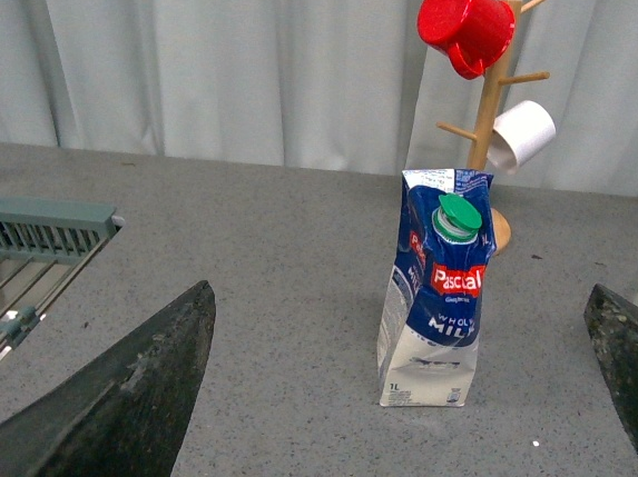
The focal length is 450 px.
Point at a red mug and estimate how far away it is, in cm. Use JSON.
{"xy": [465, 23], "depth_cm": 40.0}
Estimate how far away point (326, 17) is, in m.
0.605
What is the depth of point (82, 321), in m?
0.439
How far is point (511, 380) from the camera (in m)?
0.410
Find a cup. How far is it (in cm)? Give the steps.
Position in the image: (523, 129)
Edges: (489, 158), (546, 110)
Size in pixels = √((546 - 489)² + (158 - 110)²) = 75 px
True size ≈ 8.7 cm
Distance from the camera = focal length · true size / size in pixels = 450 · 8.7 / 75 = 52.2 cm
